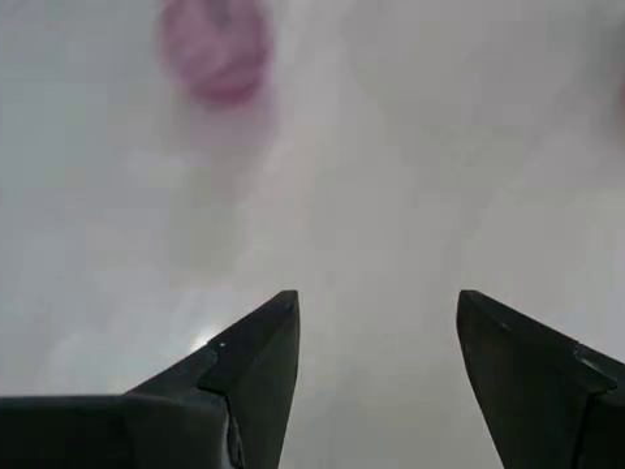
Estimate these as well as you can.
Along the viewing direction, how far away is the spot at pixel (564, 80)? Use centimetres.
28.8

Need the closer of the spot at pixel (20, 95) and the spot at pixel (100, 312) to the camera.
spot at pixel (100, 312)

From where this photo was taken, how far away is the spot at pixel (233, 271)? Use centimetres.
22.8

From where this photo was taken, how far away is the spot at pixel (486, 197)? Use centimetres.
25.1

